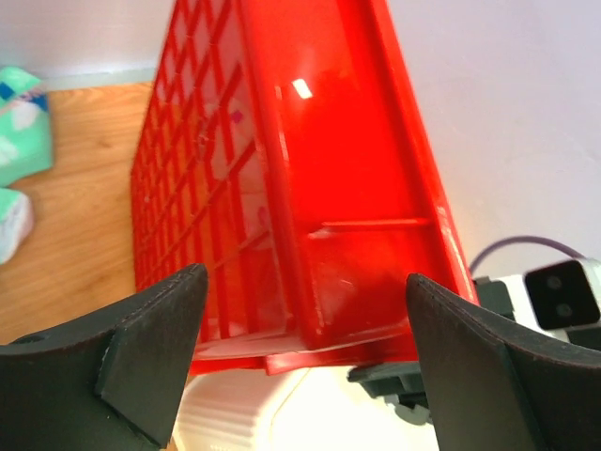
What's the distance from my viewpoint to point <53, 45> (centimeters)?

around 45.7 centimeters

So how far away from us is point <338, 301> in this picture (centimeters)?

around 13.7 centimeters

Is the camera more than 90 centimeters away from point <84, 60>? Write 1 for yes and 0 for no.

0

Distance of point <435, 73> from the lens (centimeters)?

around 64.9 centimeters

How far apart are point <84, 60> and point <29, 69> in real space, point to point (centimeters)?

around 6.8 centimeters

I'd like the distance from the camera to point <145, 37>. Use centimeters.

around 52.7 centimeters

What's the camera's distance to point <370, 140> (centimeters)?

around 16.8 centimeters

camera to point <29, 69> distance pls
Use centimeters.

around 47.0 centimeters

